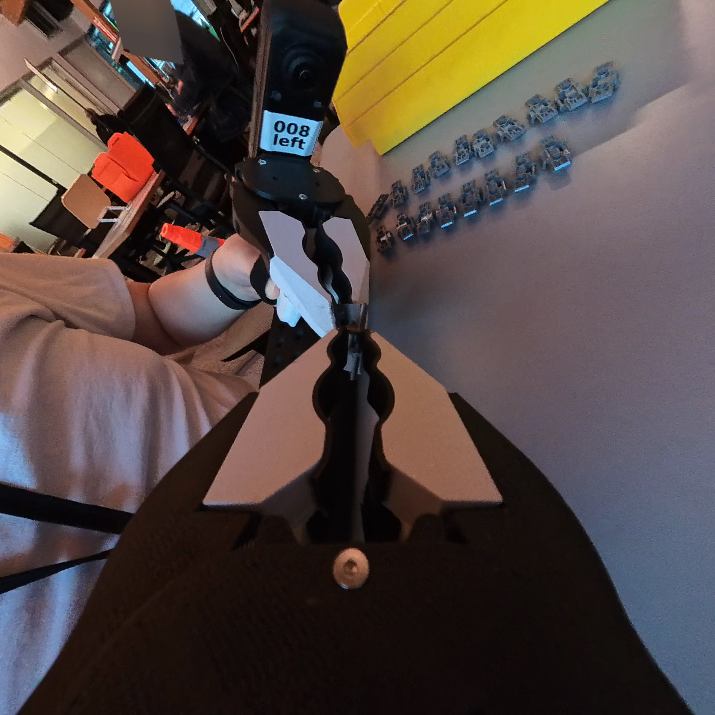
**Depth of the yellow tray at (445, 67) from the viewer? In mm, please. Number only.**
292

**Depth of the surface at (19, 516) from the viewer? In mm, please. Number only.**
194

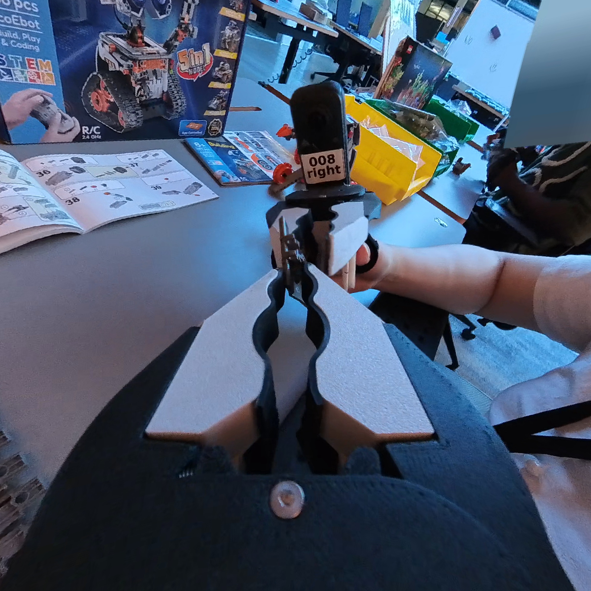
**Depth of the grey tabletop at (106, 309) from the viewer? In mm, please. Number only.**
257

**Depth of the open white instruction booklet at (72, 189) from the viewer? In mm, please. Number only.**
320

